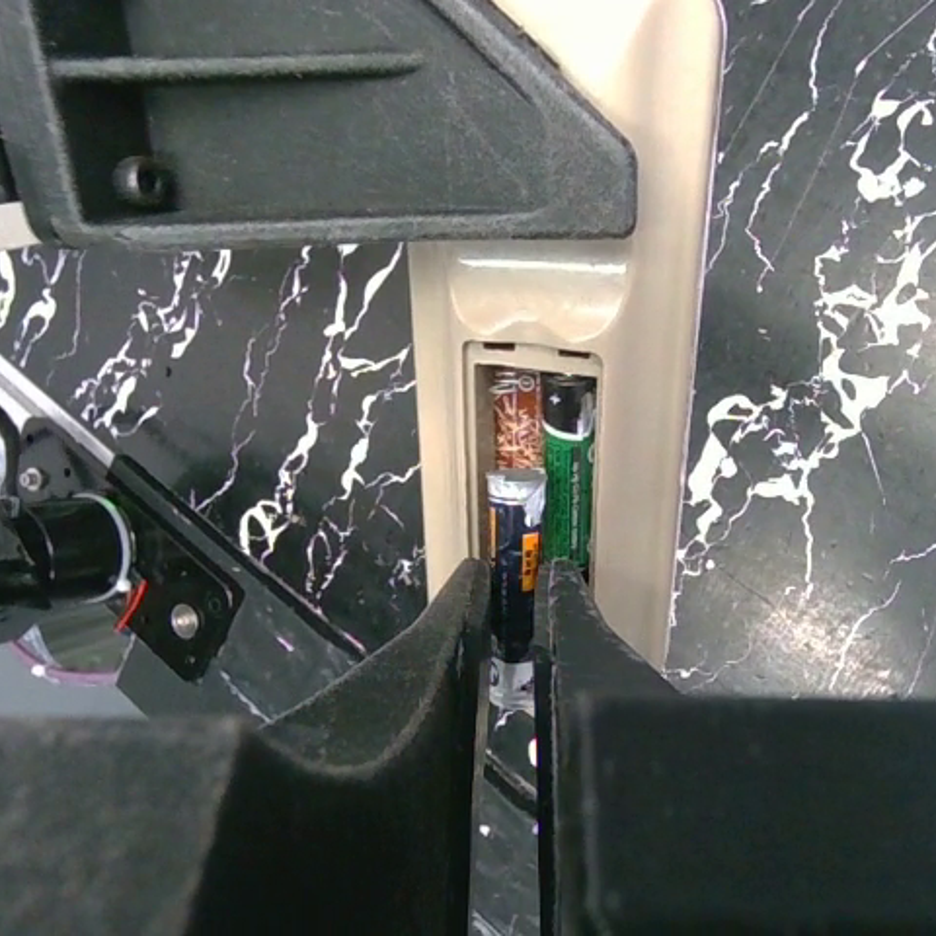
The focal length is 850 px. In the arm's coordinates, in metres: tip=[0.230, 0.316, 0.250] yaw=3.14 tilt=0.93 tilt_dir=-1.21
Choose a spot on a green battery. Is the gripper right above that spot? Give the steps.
Green battery: at (566, 390)
Going straight down, the gripper lands at: (766, 504)
Error right in the image ≈ 0.013 m (measured in the arm's xy plane; from this camera angle, the point appears left of the landing spot)
Error up in the image ≈ 0.032 m
Image right, in the arm's axes = (cos(yaw), sin(yaw)) = (cos(3.14), sin(3.14)) = (-1.000, 0.002)
Image up, in the arm's axes = (-sin(yaw), cos(yaw)) = (-0.002, -1.000)
Move = error right · image right + error up · image up = 0.013 · (-1.000, 0.002) + 0.032 · (-0.002, -1.000) = (-0.013, -0.032) m
Target = tip + move = (0.230, 0.316) + (-0.013, -0.032) = (0.217, 0.284) m
Distance to move = √((-0.013)² + (-0.032)²) = 0.035 m
Lined up (within 0.02 m)? 0.035 ≥ 0.02, so no
